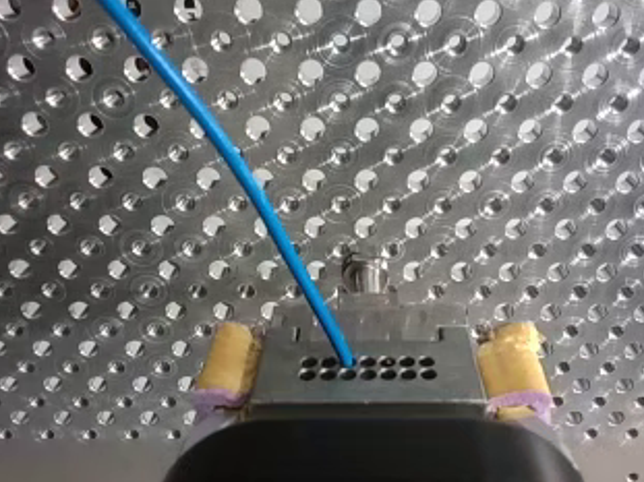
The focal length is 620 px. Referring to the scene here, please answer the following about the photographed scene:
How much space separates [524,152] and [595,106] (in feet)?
0.09

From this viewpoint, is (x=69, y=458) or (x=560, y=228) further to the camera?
(x=69, y=458)

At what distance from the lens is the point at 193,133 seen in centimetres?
23.1

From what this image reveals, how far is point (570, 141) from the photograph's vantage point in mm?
226

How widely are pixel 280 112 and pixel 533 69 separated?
0.09m

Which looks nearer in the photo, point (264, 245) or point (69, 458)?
point (264, 245)

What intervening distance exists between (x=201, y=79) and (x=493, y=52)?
0.333 ft

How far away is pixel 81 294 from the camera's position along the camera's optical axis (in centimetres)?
26.6

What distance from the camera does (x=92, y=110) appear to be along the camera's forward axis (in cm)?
23.0

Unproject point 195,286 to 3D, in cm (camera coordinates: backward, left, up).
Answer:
(-26.4, 5.2, -1.9)

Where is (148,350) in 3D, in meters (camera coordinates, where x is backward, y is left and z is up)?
(-0.278, 0.076, -0.048)

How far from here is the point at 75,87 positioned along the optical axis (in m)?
0.23

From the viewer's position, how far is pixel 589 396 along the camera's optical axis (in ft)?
0.92

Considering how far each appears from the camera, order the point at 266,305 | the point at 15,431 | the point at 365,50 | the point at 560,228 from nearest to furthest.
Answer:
1. the point at 365,50
2. the point at 560,228
3. the point at 266,305
4. the point at 15,431

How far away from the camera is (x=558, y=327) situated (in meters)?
0.26

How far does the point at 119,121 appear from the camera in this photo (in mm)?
231

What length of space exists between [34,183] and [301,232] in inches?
3.97

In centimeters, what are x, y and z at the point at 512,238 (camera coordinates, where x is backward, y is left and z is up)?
(-24.6, -7.6, 0.1)

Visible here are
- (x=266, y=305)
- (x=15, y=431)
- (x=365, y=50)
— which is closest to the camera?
(x=365, y=50)

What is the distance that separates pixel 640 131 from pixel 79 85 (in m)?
0.20

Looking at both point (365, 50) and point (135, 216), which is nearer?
point (365, 50)

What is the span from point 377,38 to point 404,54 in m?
0.01

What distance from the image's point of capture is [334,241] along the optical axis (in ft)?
0.82
